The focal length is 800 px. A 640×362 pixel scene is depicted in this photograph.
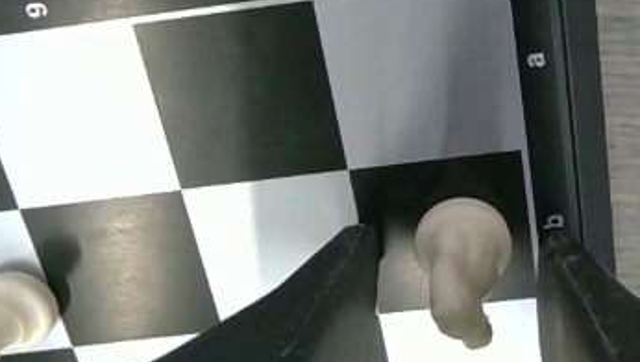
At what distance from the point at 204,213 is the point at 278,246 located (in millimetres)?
15

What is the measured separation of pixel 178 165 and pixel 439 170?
0.048 meters

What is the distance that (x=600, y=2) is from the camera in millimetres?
141

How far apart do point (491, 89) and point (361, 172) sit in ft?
0.093

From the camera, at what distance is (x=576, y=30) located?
0.129 metres

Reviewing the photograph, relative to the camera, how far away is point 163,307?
0.167 meters

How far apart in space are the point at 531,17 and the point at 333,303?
0.059 meters

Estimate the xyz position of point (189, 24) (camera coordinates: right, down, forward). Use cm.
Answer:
(-2.1, -2.7, 14.1)

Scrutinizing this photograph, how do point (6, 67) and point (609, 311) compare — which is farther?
point (6, 67)

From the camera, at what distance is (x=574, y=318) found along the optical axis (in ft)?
0.309

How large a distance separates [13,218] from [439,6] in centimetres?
9.0

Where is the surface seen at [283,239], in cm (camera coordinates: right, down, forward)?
(-0.6, 1.1, 15.6)

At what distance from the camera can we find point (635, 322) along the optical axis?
0.294 ft

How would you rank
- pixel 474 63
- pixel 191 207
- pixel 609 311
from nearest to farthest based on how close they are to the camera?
pixel 609 311
pixel 474 63
pixel 191 207

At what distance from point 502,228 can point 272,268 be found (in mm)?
45

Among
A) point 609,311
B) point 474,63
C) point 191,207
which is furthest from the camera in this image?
point 191,207

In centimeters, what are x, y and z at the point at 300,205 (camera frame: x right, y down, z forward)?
(-0.3, 0.5, 15.2)

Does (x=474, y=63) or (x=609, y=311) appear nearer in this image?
(x=609, y=311)

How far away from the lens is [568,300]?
0.328 feet

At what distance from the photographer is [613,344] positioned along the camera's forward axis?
0.084 m

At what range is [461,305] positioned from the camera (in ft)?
0.442

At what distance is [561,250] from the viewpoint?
0.122 metres

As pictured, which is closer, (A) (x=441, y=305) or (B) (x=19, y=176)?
(A) (x=441, y=305)
